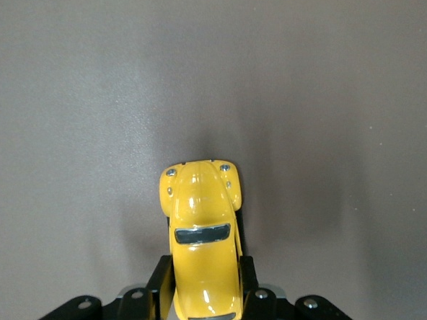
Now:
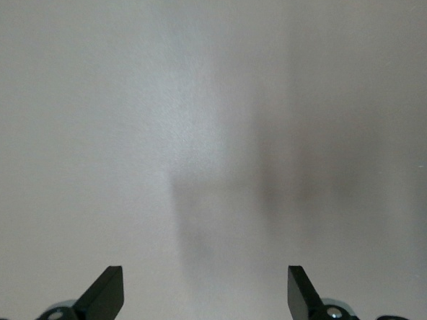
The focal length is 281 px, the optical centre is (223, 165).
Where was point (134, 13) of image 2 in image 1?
[11, 154]
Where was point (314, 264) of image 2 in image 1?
out of view
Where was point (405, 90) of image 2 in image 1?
[378, 240]
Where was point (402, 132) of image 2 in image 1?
[376, 291]
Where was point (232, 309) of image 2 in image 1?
out of view
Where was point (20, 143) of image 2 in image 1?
out of view
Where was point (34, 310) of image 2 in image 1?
out of view
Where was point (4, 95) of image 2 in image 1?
out of view
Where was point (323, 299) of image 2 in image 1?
on the gripper
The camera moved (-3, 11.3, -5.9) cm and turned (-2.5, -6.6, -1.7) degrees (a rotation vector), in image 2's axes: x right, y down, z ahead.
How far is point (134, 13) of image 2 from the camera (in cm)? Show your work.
Same point in image 1: (11, 154)
Lens distortion: small
Without the rotation = (11, 154) rotated by (2.5, 6.6, 1.7) degrees = (58, 138)
Shift in y = 138 − 13 = 125 px
Pixels from centre = 138 − 165 = -27 px
Depth = (focal length × move down − pixels from centre × move ahead) / shift = (281 × 11.3 − (-27) × (-5.9)) / 125 = (3175.3 − 159.3) / 125 = 3016 / 125 = 24.1 cm
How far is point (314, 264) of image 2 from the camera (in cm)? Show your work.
Same point in image 1: out of view, so can't triangulate
Depth ≈ 25.8 cm
